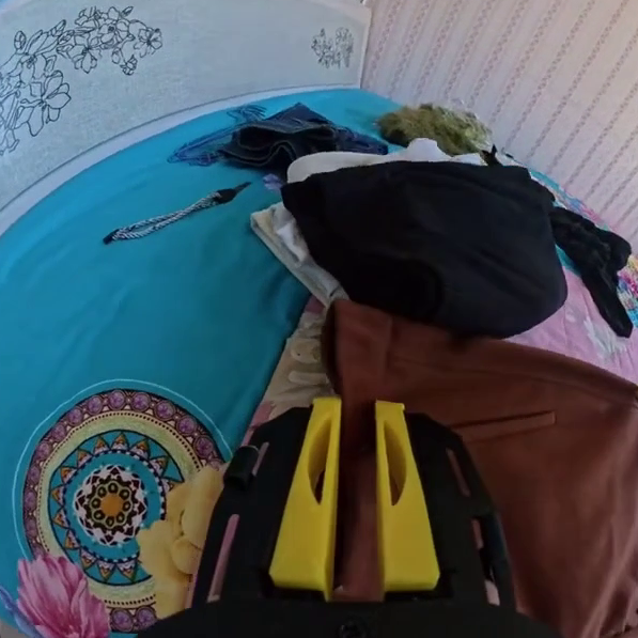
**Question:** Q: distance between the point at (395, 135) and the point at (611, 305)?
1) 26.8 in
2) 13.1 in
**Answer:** 1)

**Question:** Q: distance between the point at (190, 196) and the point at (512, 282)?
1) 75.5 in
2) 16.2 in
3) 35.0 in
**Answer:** 2)

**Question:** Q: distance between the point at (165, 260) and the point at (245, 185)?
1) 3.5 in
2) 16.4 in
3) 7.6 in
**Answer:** 3)

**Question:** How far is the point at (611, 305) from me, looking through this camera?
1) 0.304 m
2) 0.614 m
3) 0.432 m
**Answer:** 3)

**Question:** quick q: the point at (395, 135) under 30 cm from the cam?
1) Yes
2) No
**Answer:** 2)

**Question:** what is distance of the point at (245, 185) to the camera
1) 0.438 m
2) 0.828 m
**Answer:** 1)

